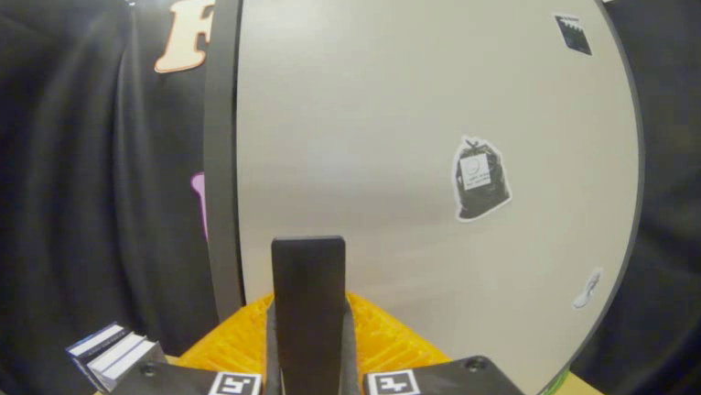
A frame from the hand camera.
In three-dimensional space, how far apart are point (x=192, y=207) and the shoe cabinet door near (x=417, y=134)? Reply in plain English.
The distance of point (x=192, y=207) from the shoe cabinet door near (x=417, y=134) is about 23.9 in.

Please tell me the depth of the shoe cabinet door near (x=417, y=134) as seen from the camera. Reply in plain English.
The range from the camera to the shoe cabinet door near (x=417, y=134) is 6.4 in.

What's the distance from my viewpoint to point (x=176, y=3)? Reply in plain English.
The range from the camera to point (x=176, y=3) is 23.3 in.

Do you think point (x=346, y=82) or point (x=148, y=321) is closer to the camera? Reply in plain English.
Of point (x=148, y=321) and point (x=346, y=82), the one nearer the lens is point (x=346, y=82).

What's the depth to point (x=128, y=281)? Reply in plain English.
From the viewpoint of this photo, point (x=128, y=281) is 23.5 in away.

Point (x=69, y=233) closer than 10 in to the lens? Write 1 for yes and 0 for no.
0

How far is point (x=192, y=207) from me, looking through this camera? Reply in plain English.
The range from the camera to point (x=192, y=207) is 24.3 in.

